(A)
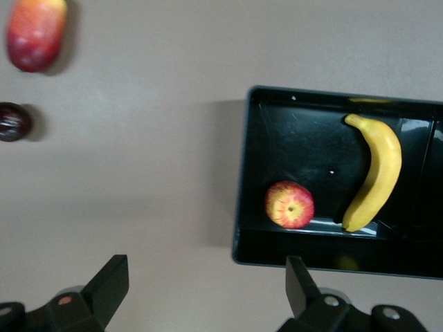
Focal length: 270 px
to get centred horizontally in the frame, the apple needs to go left.
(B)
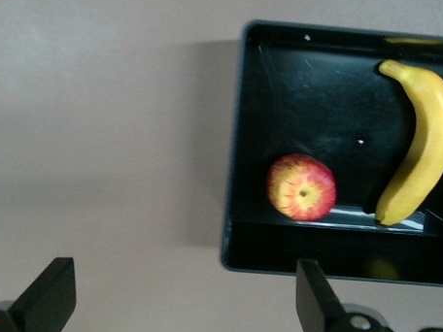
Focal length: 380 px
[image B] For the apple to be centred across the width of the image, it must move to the left.
